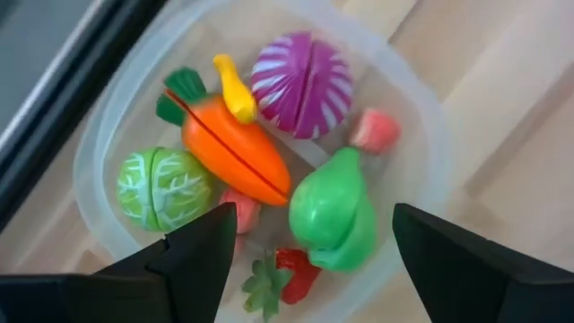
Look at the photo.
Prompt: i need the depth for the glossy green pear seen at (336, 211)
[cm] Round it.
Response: 14 cm

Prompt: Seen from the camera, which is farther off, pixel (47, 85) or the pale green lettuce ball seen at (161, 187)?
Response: pixel (47, 85)

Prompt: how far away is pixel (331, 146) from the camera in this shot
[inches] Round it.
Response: 7 in

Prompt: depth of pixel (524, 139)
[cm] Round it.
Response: 18 cm

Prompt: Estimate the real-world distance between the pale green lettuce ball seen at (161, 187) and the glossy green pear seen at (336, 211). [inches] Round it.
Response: 4 in

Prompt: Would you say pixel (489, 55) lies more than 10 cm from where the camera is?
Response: yes

